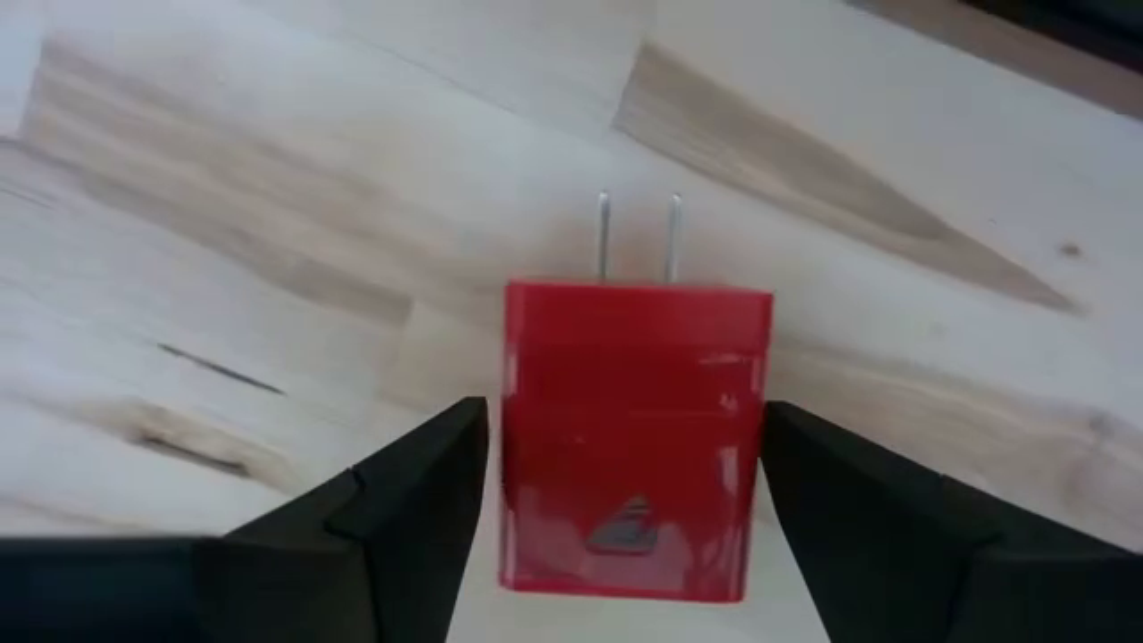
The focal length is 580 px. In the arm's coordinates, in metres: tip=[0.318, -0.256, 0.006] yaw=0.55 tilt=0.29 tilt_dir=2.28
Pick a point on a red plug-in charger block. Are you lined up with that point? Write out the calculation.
Red plug-in charger block: at (638, 438)
Spot straight below the gripper: (627, 423)
Offset right in the picture ≈ 0.001 m
Offset up in the picture ≈ 0.000 m
Picture right, in the arm's axes = (cos(yaw), sin(yaw)) = (cos(0.55), sin(0.55)) = (0.853, 0.523)
Picture up, in the arm's axes = (-sin(yaw), cos(yaw)) = (-0.523, 0.853)
Move = offset right · picture right + offset up · picture up = 0.001 · (0.853, 0.523) + 0.000 · (-0.523, 0.853) = (0.001, 0.001) m
Goal = tip + move = (0.318, -0.256) + (0.001, 0.001) = (0.319, -0.255) m
Distance to move = √(0.001² + 0.001²) = 0.001 m
Lined up (within 0.02 m)? 0.001 < 0.02, so yes
